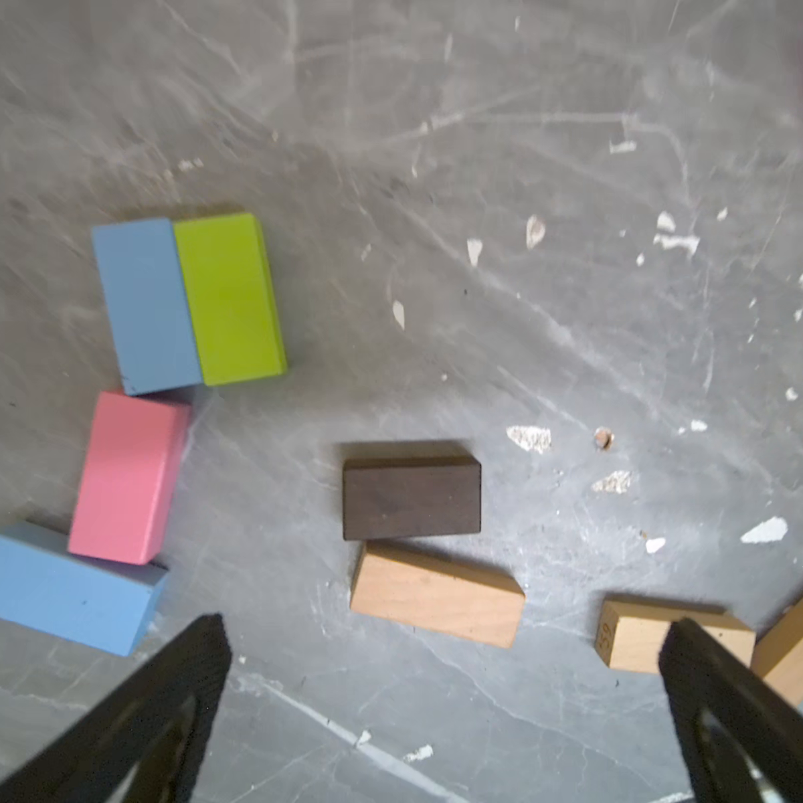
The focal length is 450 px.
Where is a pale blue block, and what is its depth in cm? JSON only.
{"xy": [87, 600], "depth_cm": 17.5}
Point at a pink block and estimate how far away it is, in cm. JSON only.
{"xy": [140, 430], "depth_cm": 17.3}
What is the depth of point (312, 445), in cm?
19.9
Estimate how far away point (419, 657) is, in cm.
21.2
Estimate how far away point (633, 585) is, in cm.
22.6
